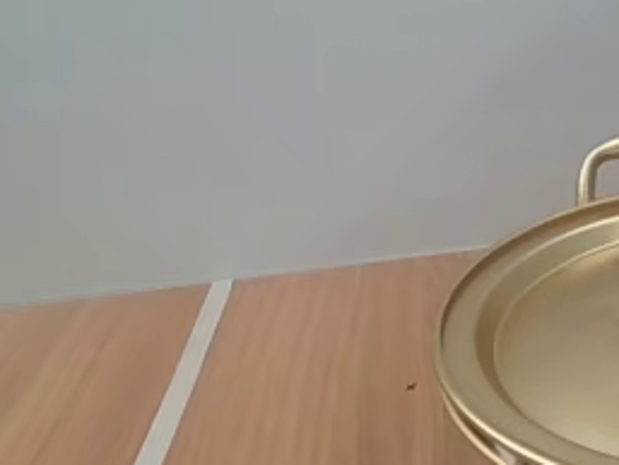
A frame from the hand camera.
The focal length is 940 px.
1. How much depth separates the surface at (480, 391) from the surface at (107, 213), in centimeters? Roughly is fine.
25
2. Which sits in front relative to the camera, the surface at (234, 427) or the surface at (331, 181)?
surface at (234, 427)
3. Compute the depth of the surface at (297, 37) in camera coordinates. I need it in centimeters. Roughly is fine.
45
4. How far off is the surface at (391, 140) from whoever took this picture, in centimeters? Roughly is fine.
47
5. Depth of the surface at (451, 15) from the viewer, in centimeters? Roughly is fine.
43
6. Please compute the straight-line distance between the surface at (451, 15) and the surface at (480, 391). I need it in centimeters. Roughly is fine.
23
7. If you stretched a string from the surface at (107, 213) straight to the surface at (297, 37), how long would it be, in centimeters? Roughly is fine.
14
